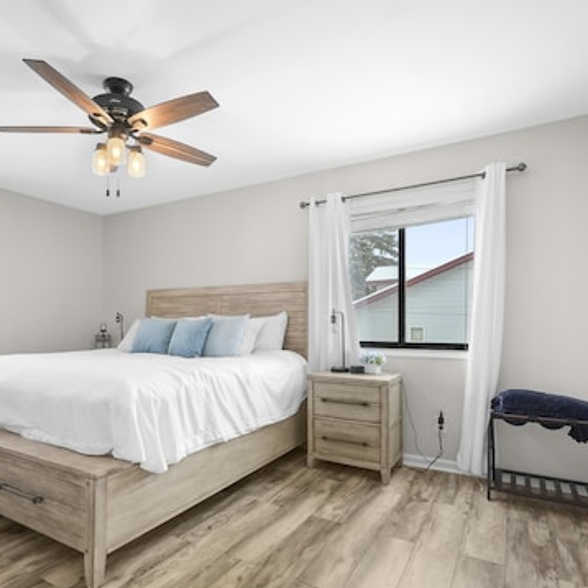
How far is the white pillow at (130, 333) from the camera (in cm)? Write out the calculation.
Endpoints: (137, 318), (125, 352)
True size ≈ 33.1 cm
Size in the image = √((137 - 125)² + (352 - 318)²) = 36 px
Focal length ≈ 430 px
Depth = focal length · true size / size in the image = 430 · 33.1 / 36 = 395.4 cm
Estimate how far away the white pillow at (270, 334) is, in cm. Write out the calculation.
Endpoints: (270, 315), (270, 351)
True size ≈ 31.6 cm
Size in the image = 351 - 315 = 36 px
Depth = focal length · true size / size in the image = 430 · 31.6 / 36 = 377.4 cm
